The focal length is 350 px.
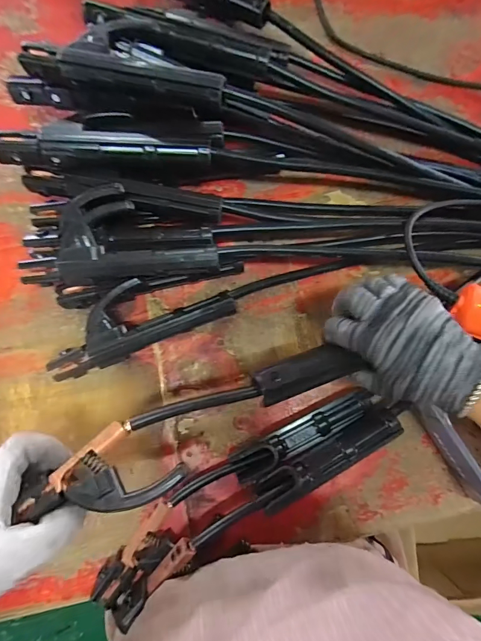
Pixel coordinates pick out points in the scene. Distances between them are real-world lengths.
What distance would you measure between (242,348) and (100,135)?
25.5 centimetres

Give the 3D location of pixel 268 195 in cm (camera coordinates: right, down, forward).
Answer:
(3.4, -15.1, 42.6)

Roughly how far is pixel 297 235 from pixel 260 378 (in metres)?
0.20

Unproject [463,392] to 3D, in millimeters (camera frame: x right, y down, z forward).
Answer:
(162, 52, 256)

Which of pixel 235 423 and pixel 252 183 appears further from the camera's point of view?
pixel 252 183

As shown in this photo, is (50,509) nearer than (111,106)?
Yes

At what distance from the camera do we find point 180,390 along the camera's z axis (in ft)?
1.25

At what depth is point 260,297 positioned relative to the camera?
401 mm

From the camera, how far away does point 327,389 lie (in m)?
0.39

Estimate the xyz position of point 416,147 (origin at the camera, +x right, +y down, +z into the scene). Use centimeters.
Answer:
(21.6, -21.2, 43.2)

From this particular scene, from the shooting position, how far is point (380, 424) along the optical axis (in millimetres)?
345

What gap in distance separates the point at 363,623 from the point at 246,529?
6.64 inches

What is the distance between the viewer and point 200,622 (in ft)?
0.78

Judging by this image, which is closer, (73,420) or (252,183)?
(73,420)

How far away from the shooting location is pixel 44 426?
1.196 feet

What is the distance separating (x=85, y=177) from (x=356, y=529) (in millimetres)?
453

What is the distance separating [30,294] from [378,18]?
1.869ft

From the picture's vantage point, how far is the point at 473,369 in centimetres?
25.5

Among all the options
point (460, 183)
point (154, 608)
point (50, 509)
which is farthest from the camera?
point (460, 183)

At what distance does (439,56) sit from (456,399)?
466 mm

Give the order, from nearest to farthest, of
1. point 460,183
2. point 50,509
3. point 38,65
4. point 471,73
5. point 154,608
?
1. point 50,509
2. point 154,608
3. point 38,65
4. point 460,183
5. point 471,73

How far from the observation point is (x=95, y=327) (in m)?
0.36

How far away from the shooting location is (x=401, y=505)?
36.8 cm
